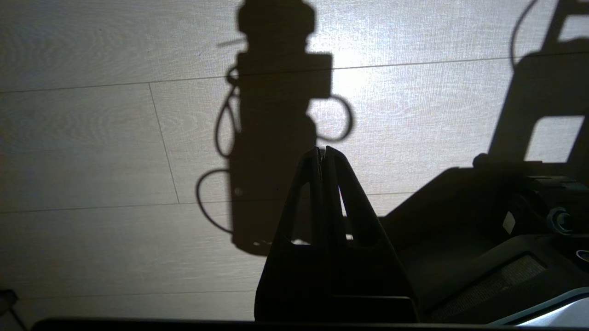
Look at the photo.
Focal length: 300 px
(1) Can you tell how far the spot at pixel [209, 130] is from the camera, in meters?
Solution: Approx. 0.453 metres
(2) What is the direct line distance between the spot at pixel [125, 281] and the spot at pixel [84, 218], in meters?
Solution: Approx. 0.150 metres
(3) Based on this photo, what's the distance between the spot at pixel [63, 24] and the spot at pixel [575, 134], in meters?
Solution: Approx. 0.742 metres
